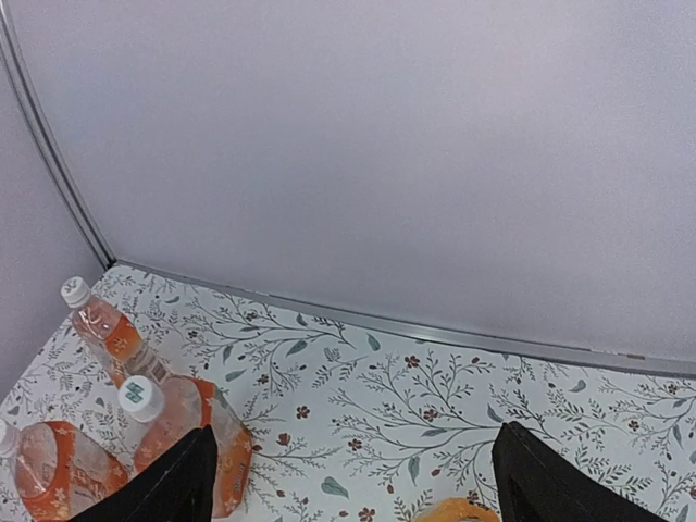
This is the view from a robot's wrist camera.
[request] What is the projected distance from the fingertips to the cap at (141, 397) along the approach direction?
[reply] About 95 millimetres.
[request] How far would my fingertips travel in a straight line to get to the bottle at (63, 472)?
[reply] About 318 millimetres.
[request] how much to nudge the hand left or right for the cap at (141, 397)
[reply] 145 millimetres left.
